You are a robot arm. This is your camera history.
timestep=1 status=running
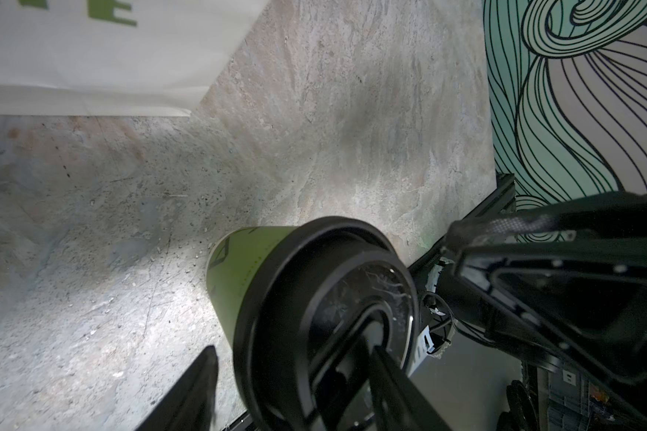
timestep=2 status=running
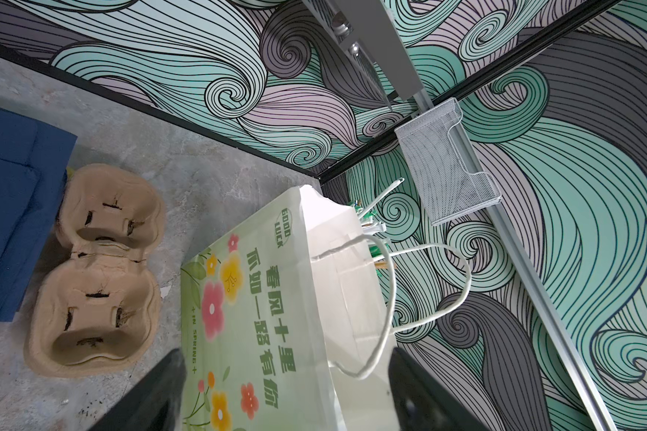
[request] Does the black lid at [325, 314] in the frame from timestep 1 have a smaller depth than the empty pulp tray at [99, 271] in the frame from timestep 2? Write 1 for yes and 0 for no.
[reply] 1
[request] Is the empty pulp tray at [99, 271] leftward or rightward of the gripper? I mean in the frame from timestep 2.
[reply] left
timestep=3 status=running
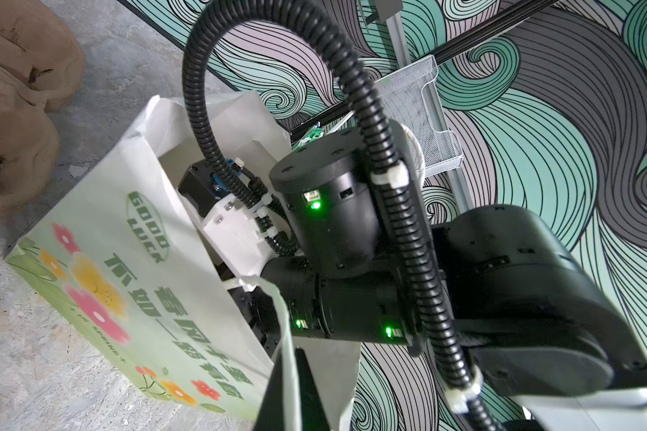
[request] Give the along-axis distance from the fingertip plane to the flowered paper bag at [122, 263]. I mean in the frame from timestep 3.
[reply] 55 millimetres
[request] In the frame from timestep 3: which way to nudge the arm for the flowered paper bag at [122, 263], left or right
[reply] left
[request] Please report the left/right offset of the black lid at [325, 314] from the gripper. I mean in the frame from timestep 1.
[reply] right 14 millimetres
